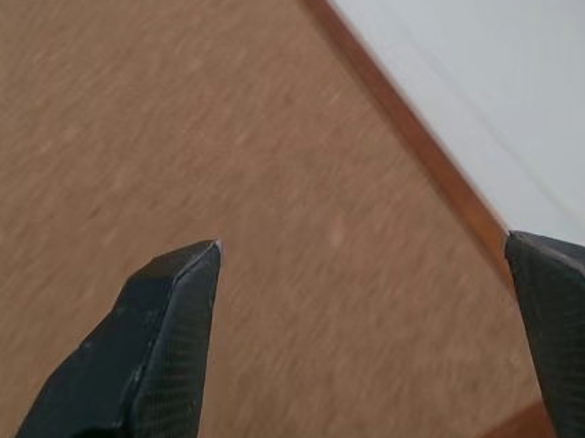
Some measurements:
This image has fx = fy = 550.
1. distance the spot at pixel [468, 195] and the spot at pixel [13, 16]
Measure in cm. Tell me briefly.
Approximately 24.4 cm.
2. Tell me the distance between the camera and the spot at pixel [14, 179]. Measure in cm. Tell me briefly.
The spot at pixel [14, 179] sits about 22.3 cm away.
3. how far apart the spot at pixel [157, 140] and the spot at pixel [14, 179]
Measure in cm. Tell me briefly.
They're about 6.0 cm apart.
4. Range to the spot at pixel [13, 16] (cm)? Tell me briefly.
Estimated at 27.5 cm.
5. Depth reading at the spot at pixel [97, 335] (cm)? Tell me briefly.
Looks like 7.1 cm.
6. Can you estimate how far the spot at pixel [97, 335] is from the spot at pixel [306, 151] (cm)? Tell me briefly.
About 19.7 cm apart.
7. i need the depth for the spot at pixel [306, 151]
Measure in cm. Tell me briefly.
Approximately 26.0 cm.
